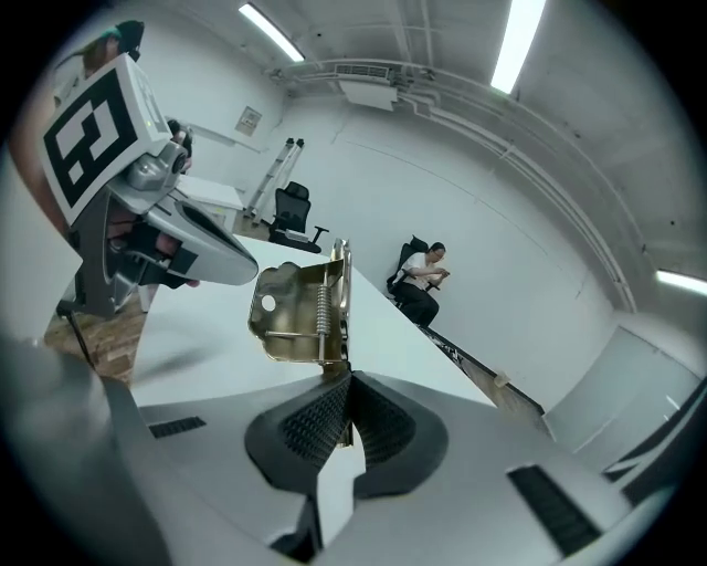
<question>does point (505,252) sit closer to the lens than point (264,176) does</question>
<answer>Yes</answer>
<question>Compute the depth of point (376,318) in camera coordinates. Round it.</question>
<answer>Relative to the camera, point (376,318) sits at a depth of 47 cm.</answer>
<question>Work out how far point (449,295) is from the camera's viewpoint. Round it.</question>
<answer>Along the camera's viewing axis, point (449,295) is 226 cm out.</answer>
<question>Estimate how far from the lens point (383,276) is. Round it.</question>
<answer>The camera is separated from point (383,276) by 256 cm.</answer>
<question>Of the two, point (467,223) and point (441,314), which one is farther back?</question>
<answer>Of the pair point (467,223) and point (441,314), the one farther out is point (441,314).</answer>
